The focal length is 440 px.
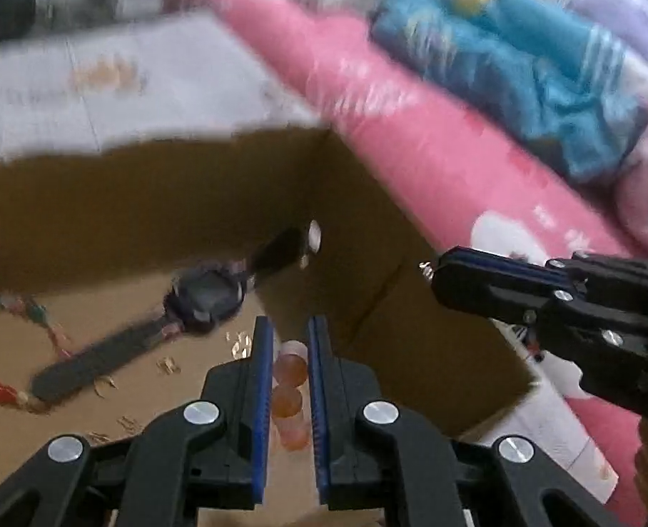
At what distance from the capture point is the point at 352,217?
29.2 centimetres

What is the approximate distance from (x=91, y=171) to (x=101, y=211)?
0.032 meters

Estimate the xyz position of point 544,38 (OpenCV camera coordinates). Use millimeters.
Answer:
(408, -393, 644)

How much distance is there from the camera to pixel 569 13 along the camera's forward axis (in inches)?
25.39

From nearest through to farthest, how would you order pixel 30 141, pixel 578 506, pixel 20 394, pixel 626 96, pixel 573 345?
pixel 578 506 < pixel 573 345 < pixel 20 394 < pixel 30 141 < pixel 626 96

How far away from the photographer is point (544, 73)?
0.615m

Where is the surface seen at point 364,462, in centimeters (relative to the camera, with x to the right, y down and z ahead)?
(0.8, 3.7, 7.5)

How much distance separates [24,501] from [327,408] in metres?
0.061

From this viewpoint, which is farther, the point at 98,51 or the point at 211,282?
the point at 98,51

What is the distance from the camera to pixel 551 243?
458 mm

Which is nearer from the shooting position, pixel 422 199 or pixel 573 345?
pixel 573 345

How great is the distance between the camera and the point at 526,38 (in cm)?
66.1

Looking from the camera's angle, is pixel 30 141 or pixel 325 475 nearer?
pixel 325 475

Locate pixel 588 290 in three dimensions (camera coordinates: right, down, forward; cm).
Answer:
(11.2, 1.4, 16.1)

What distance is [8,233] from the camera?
210mm

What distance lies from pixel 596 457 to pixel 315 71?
0.537 meters

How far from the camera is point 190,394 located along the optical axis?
254mm

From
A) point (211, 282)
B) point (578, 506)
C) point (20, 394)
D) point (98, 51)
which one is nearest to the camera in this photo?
point (578, 506)

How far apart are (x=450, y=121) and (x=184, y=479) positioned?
1.972 ft

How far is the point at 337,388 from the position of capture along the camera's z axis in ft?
0.306

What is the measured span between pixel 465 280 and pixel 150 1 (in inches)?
78.72

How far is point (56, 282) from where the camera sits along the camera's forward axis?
260 mm

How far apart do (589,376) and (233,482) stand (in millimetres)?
98
